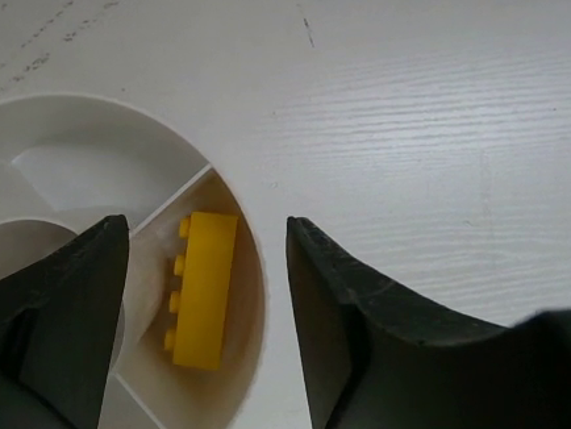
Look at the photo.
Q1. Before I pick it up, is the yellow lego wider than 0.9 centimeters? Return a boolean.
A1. true

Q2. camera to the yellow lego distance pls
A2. It's about 21.0 centimeters away.

